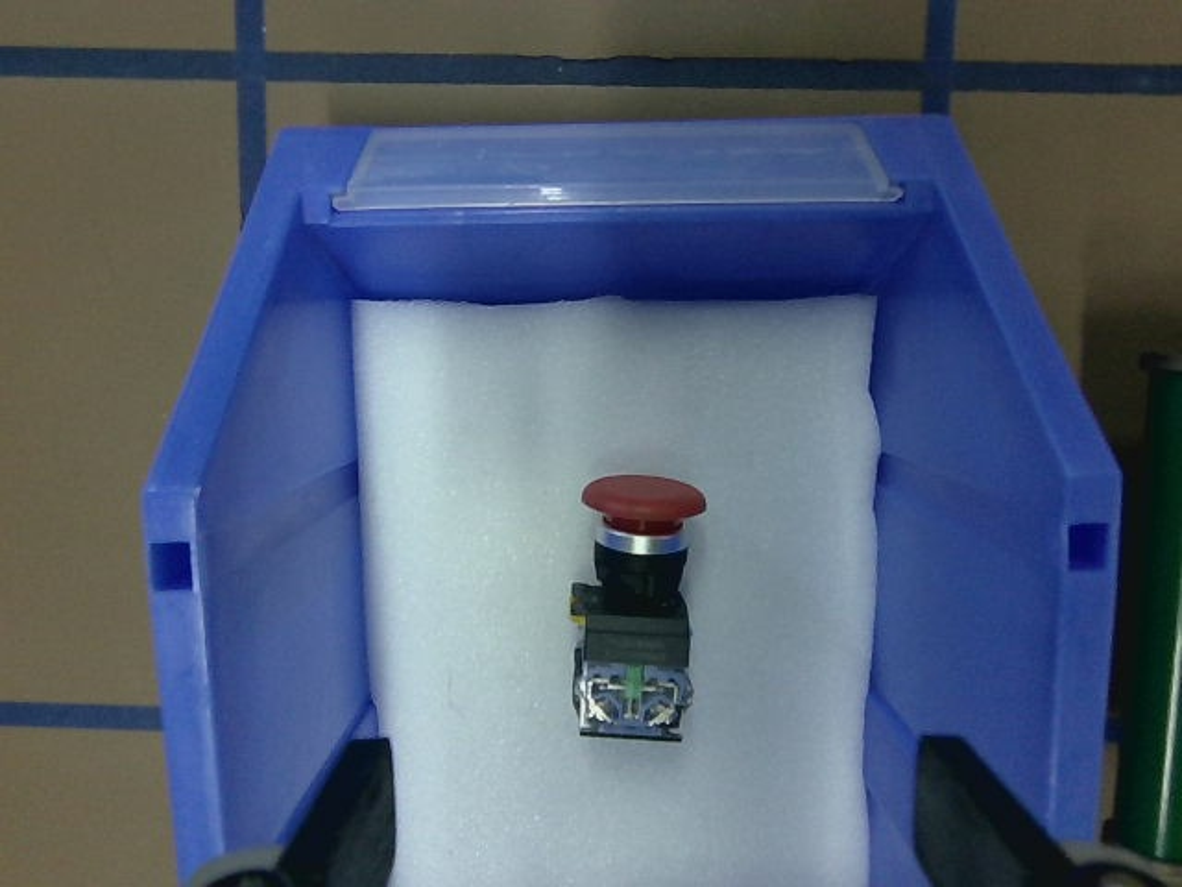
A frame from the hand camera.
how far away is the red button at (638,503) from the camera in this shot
around 25.2cm
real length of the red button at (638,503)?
around 3.5cm
